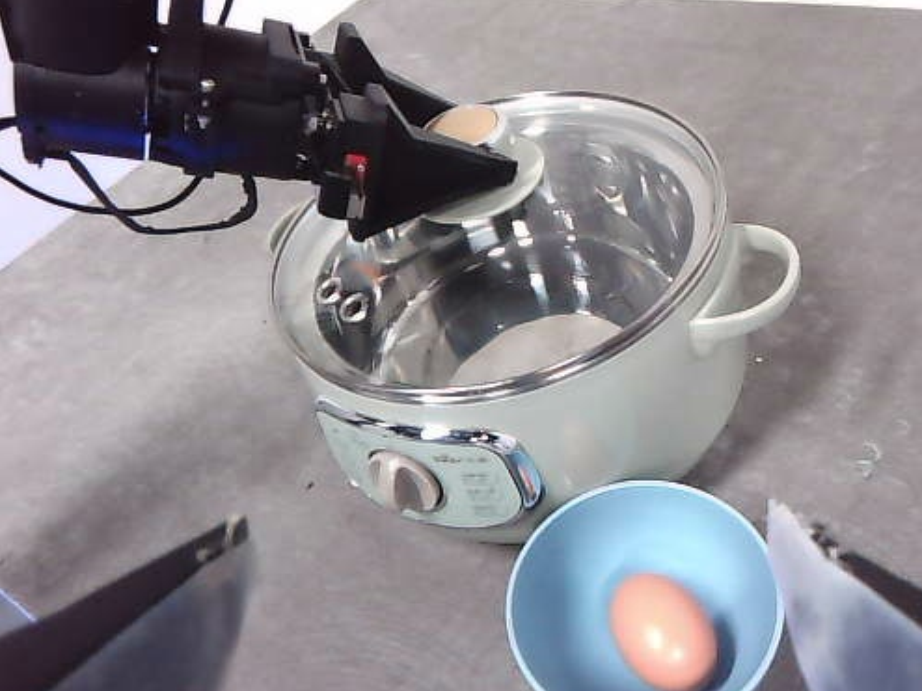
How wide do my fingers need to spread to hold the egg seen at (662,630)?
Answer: Around 5.5 cm
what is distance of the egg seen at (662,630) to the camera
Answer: Around 36.8 cm
